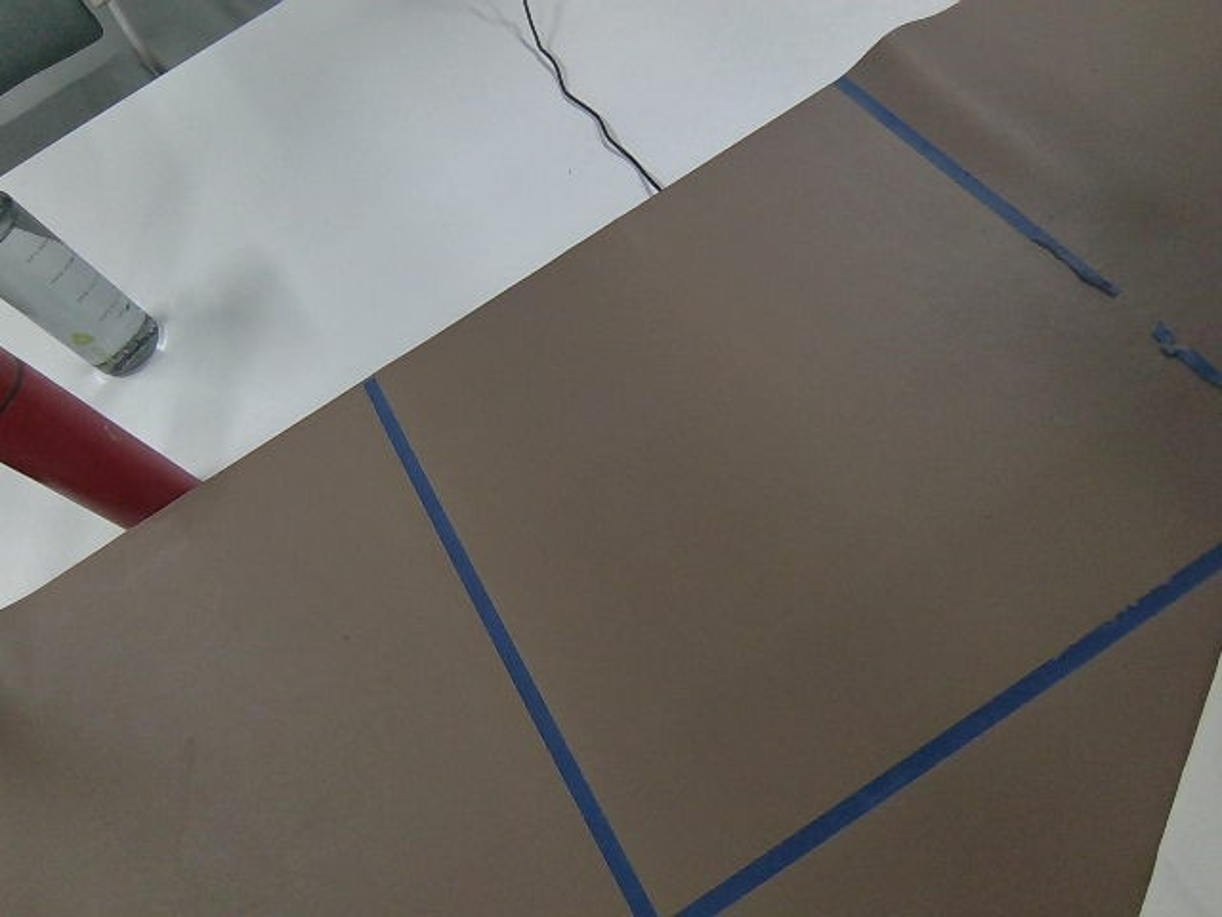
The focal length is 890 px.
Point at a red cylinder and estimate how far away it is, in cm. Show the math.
Pixel: (58, 440)
Opposite edges: (51, 488), (100, 415)
Size in the image = sqrt((100 - 51)^2 + (488 - 415)^2) = 88 px
Real size: about 6.0 cm
Distance from the camera = focal length * real size / size in the image = 890 * 6.0 / 88 = 60.7 cm
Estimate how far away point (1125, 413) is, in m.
0.478
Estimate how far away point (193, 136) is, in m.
0.987
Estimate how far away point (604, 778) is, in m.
0.462
